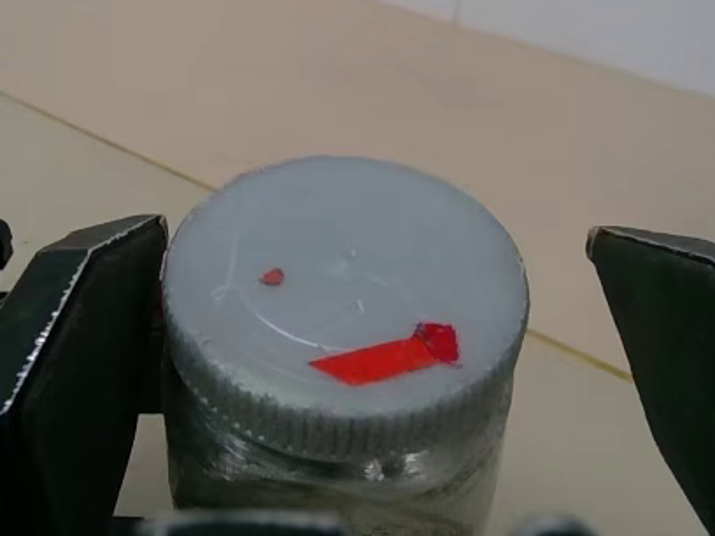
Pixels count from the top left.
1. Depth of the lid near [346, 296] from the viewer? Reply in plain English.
It's 8 cm away.
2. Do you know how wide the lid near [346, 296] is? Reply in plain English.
4 cm, roughly.
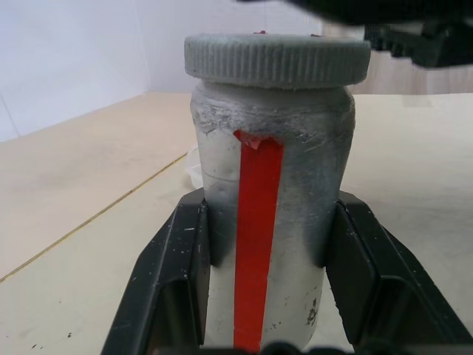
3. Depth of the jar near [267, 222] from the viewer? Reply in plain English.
It's 7 cm away.
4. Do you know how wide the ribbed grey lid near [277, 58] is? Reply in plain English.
1 cm, roughly.
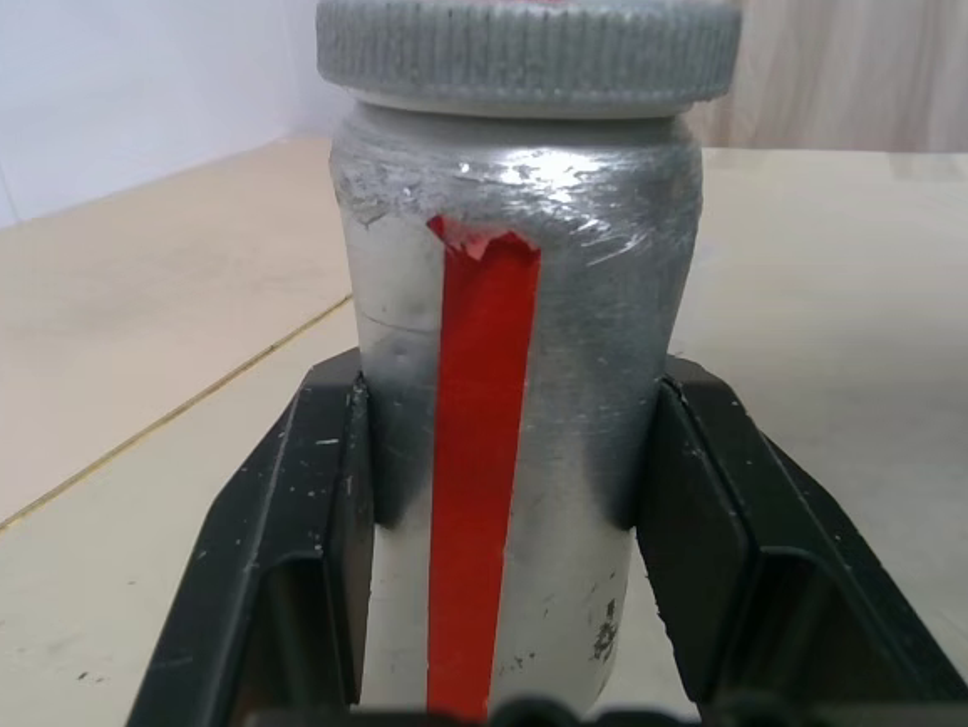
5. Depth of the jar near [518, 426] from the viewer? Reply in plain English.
It's 7 cm away.
